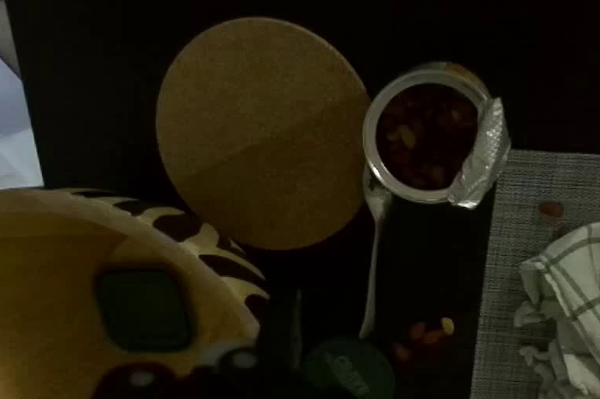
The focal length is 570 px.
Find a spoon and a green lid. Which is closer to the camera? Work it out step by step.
Spoon: at (373, 267), depth ~ 46.8 cm
Green lid: at (351, 371), depth ~ 51.8 cm
Comparison: 46.8 < 51.8
Closer to the camera: spoon
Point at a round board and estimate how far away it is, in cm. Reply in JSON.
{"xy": [261, 131], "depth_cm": 44.3}
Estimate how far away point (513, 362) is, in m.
0.478
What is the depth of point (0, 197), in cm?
34.0
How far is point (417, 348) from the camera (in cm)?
49.4
